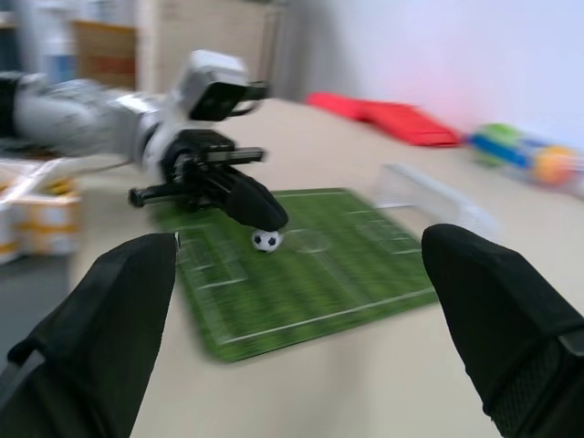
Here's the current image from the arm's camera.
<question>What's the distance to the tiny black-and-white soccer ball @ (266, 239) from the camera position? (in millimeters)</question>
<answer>272 millimeters</answer>
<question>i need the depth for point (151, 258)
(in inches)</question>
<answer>3.2 inches</answer>
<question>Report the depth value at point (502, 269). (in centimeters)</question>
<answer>6.9 centimeters</answer>
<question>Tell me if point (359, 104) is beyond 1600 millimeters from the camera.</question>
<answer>no</answer>
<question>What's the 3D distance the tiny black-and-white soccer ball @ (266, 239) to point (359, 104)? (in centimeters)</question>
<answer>64.0 centimeters</answer>
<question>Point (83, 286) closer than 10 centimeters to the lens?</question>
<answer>yes</answer>
